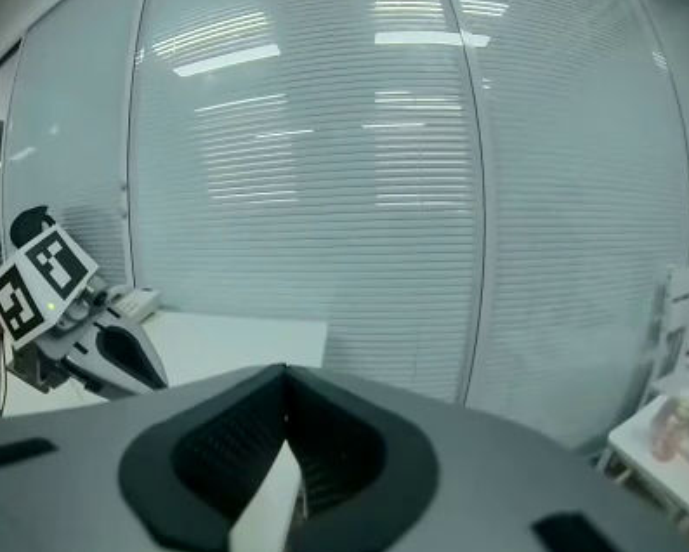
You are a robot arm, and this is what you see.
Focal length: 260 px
the spot at pixel column 495, row 162 further than 870 millimeters from cam
Answer:
nope
Estimate depth: the spot at pixel column 429, row 176. [mm]
Answer:
Roughly 654 millimeters.
How far is the spot at pixel column 386, row 235 from me, looking through this camera, in mm?
Answer:
I'd estimate 687 millimeters.
What is the depth value of the spot at pixel column 304, row 18, in mm?
Answer:
It's about 556 millimeters away.
If you stretched a string from the spot at pixel column 280, row 309 straight to the spot at pixel column 386, row 235, how long would it be, in mm?
Answer:
Roughly 357 millimeters in a straight line.
Estimate the camera's range to the spot at pixel column 457, row 349. [mm]
Answer:
Approximately 755 millimeters.
Tell me the distance from the camera to the spot at pixel column 280, row 309. [mm]
Answer:
I'd say 727 millimeters.
